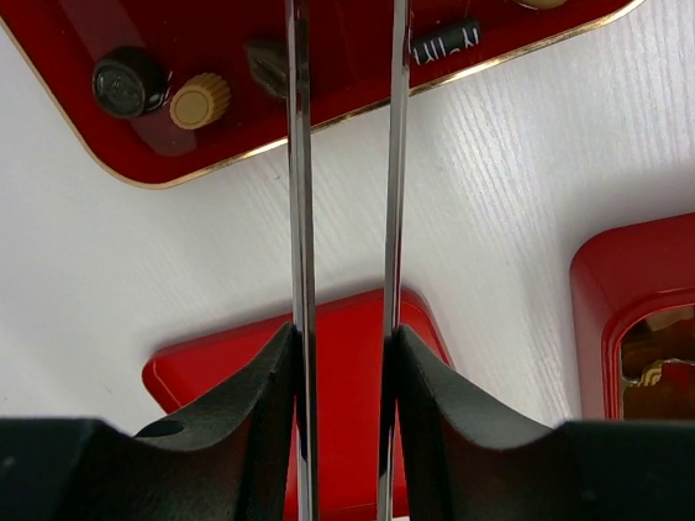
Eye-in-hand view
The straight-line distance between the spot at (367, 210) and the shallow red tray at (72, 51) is 144 mm.
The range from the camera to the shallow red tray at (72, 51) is 208 mm.
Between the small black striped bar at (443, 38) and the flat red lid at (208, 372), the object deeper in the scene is the flat red lid.
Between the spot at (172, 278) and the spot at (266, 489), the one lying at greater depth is the spot at (172, 278).
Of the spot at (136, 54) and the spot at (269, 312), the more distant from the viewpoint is the spot at (269, 312).
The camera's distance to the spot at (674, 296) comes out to 175 mm.
